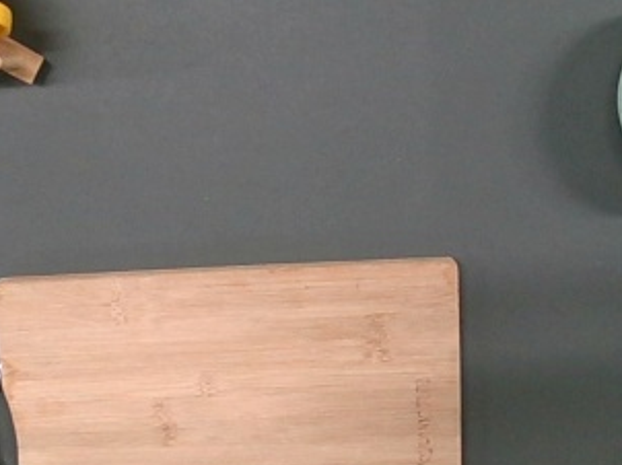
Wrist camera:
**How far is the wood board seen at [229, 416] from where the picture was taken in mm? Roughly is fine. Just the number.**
577

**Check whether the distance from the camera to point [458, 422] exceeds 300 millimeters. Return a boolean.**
True

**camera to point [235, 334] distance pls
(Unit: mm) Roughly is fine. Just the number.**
566

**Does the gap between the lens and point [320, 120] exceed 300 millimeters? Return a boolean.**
True

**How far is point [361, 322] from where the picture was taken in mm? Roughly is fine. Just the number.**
563

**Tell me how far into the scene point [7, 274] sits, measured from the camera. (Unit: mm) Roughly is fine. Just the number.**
570

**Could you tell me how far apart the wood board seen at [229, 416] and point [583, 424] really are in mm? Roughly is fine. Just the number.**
258

